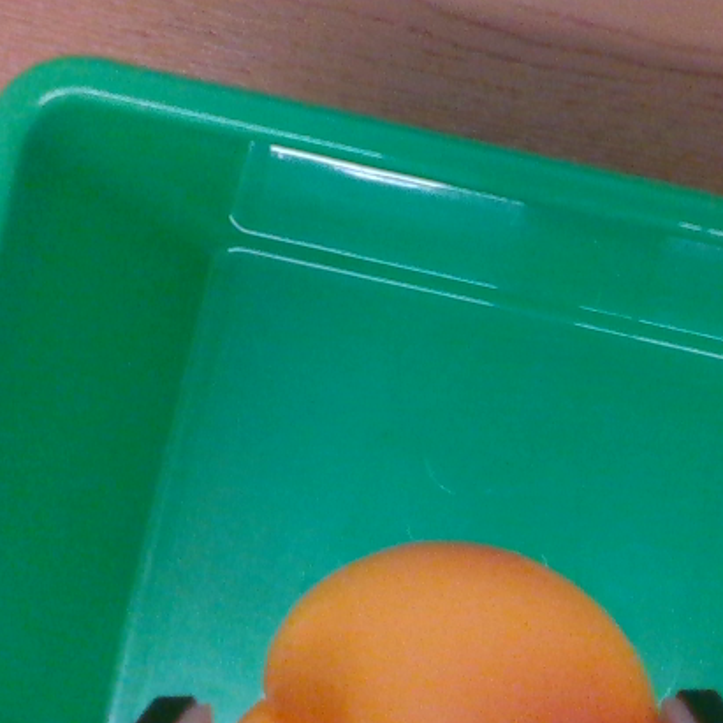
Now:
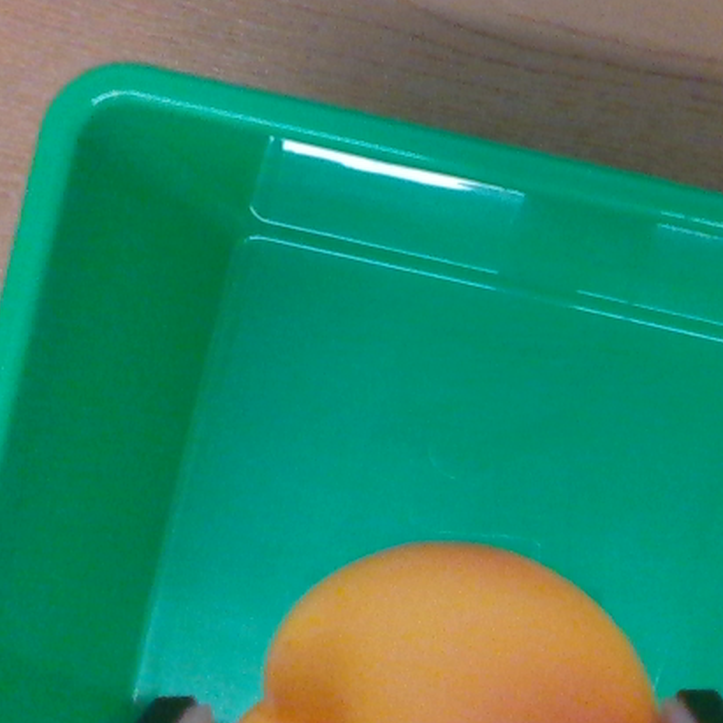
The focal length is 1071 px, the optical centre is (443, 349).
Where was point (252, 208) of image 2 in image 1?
[232, 217]
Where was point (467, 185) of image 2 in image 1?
[462, 194]
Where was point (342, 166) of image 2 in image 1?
[328, 172]
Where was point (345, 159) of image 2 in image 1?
[331, 164]
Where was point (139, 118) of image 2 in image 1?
[95, 119]
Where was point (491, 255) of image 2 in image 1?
[494, 270]
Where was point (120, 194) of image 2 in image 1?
[77, 204]
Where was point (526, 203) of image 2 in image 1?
[526, 213]
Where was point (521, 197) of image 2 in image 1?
[520, 207]
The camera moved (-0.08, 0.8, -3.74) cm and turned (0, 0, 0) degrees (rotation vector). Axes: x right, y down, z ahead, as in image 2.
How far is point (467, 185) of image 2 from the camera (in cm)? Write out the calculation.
Match in image 1: (462, 194)
Lens distortion: small
Without the rotation = (462, 194) rotated by (0, 0, 0) degrees = (462, 194)
Parallax in y = 194 - 185 = 9 px, too small to triangulate
Estimated depth ≈ 32.2 cm
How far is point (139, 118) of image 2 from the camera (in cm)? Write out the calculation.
Match in image 1: (95, 119)
Lens distortion: small
Without the rotation = (95, 119) rotated by (0, 0, 0) degrees = (95, 119)
Parallax in x = 95 - 139 = -44 px
Pixels from centre = 95 - 443 = -348 px
Depth = (focal length · move right - pixels from centre · move ahead) / parallax = (1071 · (-0.08) - (-348) · (-3.74)) / (-44) = (-85.68 - 1301.52) / (-44) = -1387.2 / (-44) = 31.5 cm
